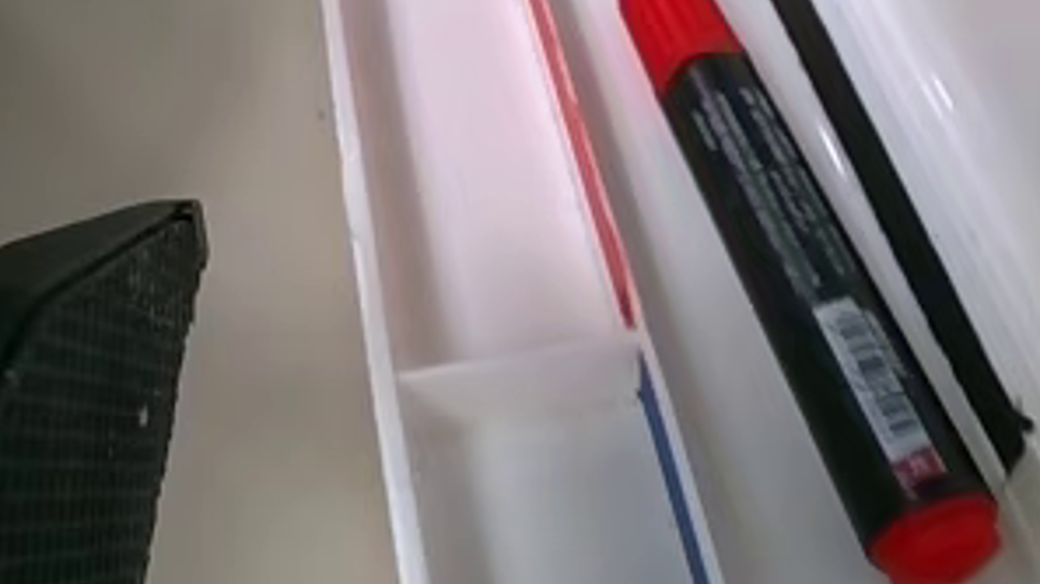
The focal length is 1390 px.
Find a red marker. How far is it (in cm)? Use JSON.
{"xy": [922, 512], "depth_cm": 15.8}
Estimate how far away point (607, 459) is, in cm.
17.9
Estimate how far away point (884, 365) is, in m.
0.17
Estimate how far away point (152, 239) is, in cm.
9.1
